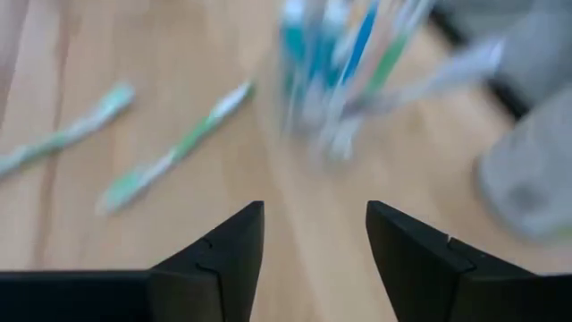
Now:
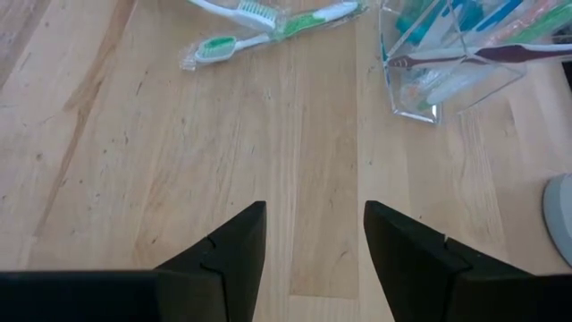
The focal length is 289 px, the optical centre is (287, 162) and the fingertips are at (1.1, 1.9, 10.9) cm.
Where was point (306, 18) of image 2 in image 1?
[199, 126]
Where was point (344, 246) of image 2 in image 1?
[309, 307]
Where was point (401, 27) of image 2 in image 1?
[289, 85]
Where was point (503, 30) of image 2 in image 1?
[358, 80]
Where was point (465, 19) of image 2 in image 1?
[328, 78]
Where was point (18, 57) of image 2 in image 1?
out of view
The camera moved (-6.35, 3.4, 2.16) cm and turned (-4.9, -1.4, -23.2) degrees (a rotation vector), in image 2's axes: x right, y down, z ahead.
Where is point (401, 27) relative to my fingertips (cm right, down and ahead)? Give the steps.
Same point in image 1: (289, 85)
Lens distortion: small
Corrected for the turn = (289, 85) rotated by (4.9, 1.4, 23.2) degrees = (332, 67)
Shift in x = 332 - 401 = -69 px
Pixels from centre = 332 - 287 = 45 px
Depth = (focal length * move right - pixels from centre * move ahead) / shift = (289 * (-6.35) - 45 * 2.16) / (-69) = (-1835.15 - 97.2) / (-69) = -1932.35 / (-69) = 28.0 cm
Right of the camera ≈ 11.2 cm
Down from the camera ≈ -13.3 cm
Offset = (right, down, depth) - fingertips = (11.2, -13.3, 28.0) - (1.1, 1.9, 10.9) = (10.1, -15.2, 17.1) cm
Between the fingers? no
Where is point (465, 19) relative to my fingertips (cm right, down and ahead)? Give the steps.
Same point in image 1: (328, 78)
Lens distortion: small
Corrected for the turn = (328, 78) rotated by (4.9, 1.4, 23.2) degrees = (372, 76)
Shift in x = 372 - 465 = -93 px
Pixels from centre = 372 - 287 = 85 px
Depth = (focal length * move right - pixels from centre * move ahead) / shift = (289 * (-6.35) - 85 * 2.16) / (-93) = (-1835.15 - 183.6) / (-93) = -2018.75 / (-93) = 21.7 cm
Right of the camera ≈ 13.5 cm
Down from the camera ≈ -10.9 cm
Offset = (right, down, depth) - fingertips = (13.5, -10.9, 21.7) - (1.1, 1.9, 10.9) = (12.4, -12.8, 10.8) cm
Between the fingers? no
